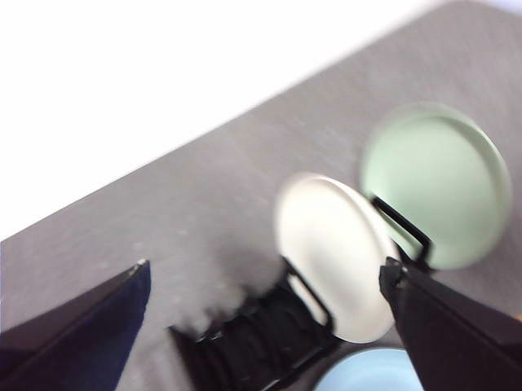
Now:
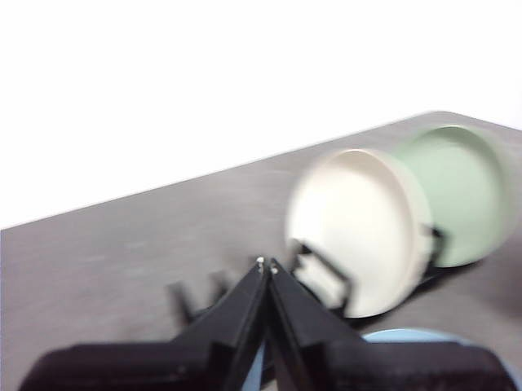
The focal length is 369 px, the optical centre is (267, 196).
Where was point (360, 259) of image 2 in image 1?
[342, 280]
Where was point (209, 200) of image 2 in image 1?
[202, 177]
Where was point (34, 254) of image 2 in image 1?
[50, 260]
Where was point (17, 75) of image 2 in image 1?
out of view
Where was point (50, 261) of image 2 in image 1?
[66, 268]
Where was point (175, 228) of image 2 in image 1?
[172, 218]
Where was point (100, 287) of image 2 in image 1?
hidden
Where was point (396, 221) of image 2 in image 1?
[373, 257]
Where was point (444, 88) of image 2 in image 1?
out of view
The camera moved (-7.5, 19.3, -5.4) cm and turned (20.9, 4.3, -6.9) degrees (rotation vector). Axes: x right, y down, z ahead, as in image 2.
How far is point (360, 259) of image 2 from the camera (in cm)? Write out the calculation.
Same point in image 1: (342, 280)
Lens distortion: small
Without the rotation = (342, 280) rotated by (-20.9, -4.3, 6.9) degrees = (303, 449)
Parallax in y = 449 - 259 = 190 px
Pixels from centre = 449 - 196 = 253 px
Depth = (focal length · move down - pixels from centre · move ahead) / parallax = (369 · 19.3 - 253 · (-5.4)) / 190 = (7121.7 - (-1366.2)) / 190 = 8487.9 / 190 = 44.7 cm
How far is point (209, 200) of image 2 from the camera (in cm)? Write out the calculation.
Same point in image 1: (202, 177)
Lens distortion: small
Without the rotation = (202, 177) rotated by (-20.9, -4.3, 6.9) degrees = (164, 306)
Parallax in y = 306 - 200 = 106 px
Pixels from centre = 306 - 196 = 110 px
Depth = (focal length · move down - pixels from centre · move ahead) / parallax = (369 · 19.3 - 110 · (-5.4)) / 106 = (7121.7 - (-594)) / 106 = 7715.7 / 106 = 72.8 cm
